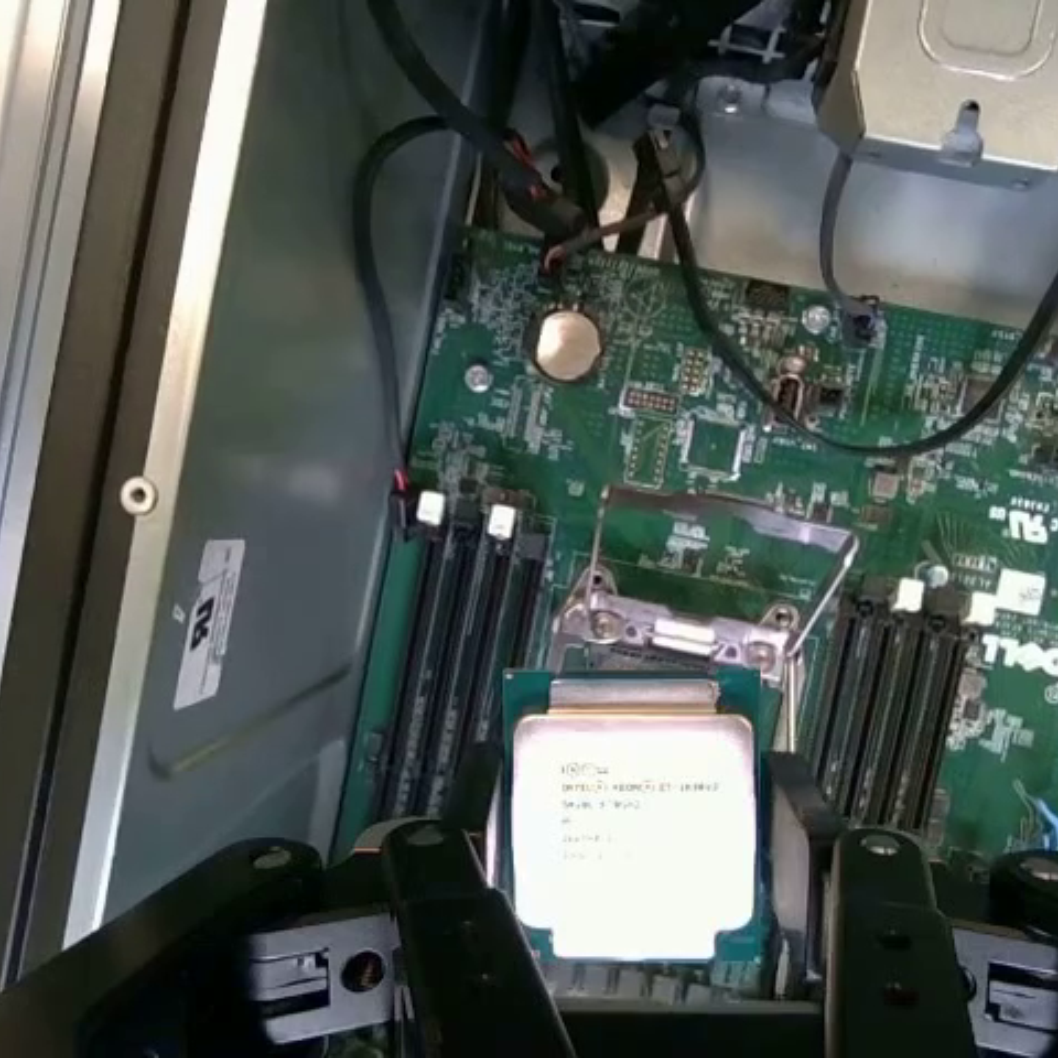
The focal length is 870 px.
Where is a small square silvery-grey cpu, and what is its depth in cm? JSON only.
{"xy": [633, 825], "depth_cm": 13.8}
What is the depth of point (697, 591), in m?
0.259
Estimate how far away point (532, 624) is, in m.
0.261
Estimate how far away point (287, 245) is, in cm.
15.7
